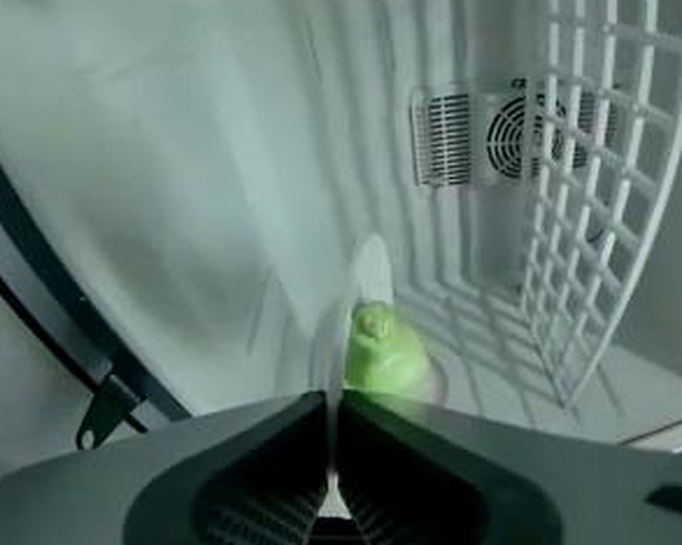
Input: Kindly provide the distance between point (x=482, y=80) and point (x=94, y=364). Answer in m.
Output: Best guess: 0.346 m.
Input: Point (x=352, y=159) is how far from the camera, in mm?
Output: Point (x=352, y=159) sits about 308 mm away.
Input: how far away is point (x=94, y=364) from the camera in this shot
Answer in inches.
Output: I'd estimate 6.9 in.
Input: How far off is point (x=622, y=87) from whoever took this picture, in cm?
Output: 25.0 cm.
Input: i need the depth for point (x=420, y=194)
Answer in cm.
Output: It's 33.5 cm away.
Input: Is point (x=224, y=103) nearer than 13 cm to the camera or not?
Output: no
